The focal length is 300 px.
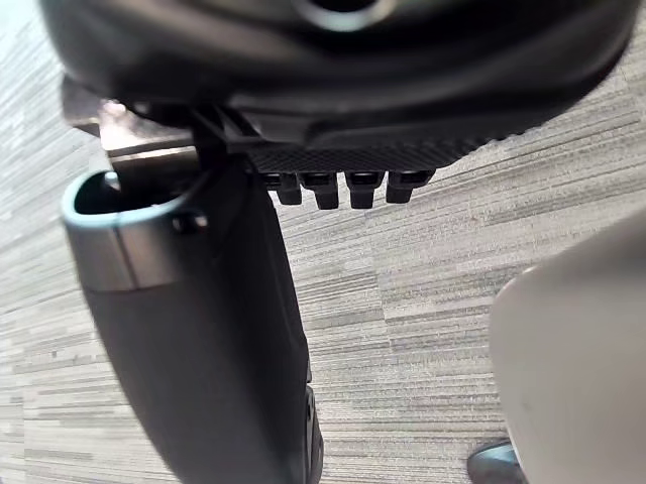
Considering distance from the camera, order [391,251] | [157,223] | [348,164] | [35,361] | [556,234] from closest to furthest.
1. [157,223]
2. [348,164]
3. [556,234]
4. [391,251]
5. [35,361]

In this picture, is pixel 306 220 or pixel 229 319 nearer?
pixel 229 319

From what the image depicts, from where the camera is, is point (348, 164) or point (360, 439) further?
point (360, 439)

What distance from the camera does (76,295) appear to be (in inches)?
40.97

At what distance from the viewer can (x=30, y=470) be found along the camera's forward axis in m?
1.067

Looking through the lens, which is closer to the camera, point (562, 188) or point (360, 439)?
point (562, 188)

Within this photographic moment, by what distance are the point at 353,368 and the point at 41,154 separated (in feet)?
4.996

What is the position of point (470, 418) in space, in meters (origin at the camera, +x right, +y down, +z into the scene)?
(0.257, 0.312, 0.549)

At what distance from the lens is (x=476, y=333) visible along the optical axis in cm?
55.2

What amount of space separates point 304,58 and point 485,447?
686 millimetres

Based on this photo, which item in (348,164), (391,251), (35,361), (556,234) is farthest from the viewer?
(35,361)

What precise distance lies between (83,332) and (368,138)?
50.84 inches

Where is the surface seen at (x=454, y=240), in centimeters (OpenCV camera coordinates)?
(23.8, -1.2, 57.5)

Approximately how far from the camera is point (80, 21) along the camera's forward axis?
0.038m

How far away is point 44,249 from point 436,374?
4.707 ft

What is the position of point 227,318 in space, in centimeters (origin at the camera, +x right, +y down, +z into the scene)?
(-1.6, 1.1, 4.9)

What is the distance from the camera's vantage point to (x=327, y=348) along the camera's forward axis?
66.7 cm

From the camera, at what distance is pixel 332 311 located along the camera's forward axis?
0.667 meters

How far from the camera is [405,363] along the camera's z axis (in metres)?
0.601

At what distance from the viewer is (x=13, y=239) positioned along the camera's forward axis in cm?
126.9

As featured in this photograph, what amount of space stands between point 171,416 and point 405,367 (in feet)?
2.022

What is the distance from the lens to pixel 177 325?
46 mm

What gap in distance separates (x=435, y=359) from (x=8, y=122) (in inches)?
82.88
